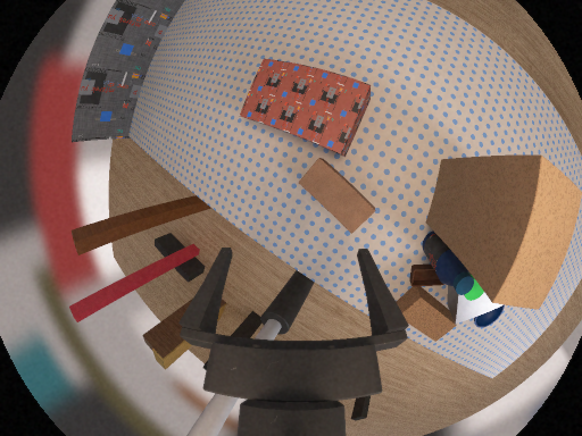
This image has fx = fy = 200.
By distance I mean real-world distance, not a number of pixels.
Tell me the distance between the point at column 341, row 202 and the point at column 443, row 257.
20 centimeters.
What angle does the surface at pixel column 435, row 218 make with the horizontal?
90°.
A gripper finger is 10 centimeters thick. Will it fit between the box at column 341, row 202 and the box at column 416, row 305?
Yes.
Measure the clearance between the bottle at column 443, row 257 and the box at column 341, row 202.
12 centimeters.
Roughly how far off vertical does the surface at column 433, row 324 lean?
90°.
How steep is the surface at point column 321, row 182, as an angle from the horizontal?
0°.
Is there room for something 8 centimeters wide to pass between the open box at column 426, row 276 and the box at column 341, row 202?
Yes.
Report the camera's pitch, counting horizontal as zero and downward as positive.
64°.
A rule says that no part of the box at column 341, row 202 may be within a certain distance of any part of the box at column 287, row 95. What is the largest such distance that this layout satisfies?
2 centimeters.
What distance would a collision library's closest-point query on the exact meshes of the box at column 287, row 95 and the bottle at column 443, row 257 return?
23 centimeters.
